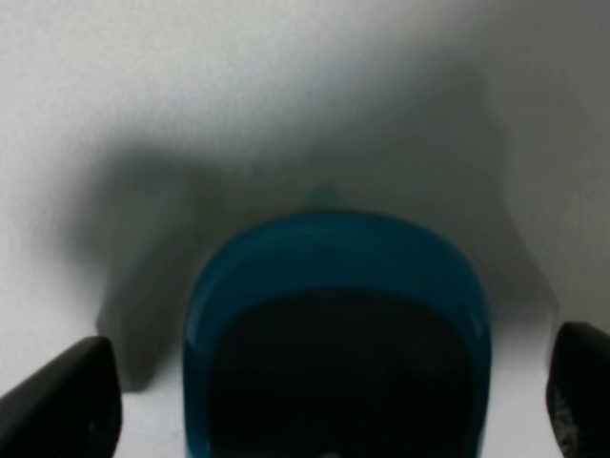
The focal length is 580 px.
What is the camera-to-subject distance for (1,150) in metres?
0.11

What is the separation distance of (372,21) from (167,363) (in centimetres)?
8.6

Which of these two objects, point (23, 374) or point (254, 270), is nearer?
point (254, 270)

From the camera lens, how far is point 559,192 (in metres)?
0.12

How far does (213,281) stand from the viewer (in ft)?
0.34

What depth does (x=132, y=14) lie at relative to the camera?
102 mm

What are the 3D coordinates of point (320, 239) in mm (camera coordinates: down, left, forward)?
(1, -2, 99)

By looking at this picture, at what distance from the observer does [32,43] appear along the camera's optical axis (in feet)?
0.34

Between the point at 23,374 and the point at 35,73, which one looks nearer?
the point at 35,73

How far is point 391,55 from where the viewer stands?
107mm

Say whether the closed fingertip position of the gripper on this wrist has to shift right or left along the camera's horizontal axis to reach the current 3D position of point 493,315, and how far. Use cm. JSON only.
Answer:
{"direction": "right", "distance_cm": 3.7}

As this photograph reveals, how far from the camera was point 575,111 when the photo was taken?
112 mm

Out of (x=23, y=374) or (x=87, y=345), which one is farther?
(x=23, y=374)

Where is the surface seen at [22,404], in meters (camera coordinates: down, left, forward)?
(0.027, 0.045, 0.091)

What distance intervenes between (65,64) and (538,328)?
0.369 feet

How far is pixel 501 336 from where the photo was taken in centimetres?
13.3

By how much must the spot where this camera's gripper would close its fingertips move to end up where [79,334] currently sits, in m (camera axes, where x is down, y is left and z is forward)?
(-0.008, 0.054, 0.005)

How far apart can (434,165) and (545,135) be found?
0.073 feet

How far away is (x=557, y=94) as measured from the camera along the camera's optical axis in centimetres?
11.1

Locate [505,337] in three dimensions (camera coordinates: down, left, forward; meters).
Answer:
(0.024, -0.045, 0.133)

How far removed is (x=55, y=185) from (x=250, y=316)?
5.0 cm

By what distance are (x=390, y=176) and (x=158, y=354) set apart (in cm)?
6.6

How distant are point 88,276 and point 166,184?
2.8 centimetres

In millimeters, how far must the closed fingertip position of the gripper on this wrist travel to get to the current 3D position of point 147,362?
42
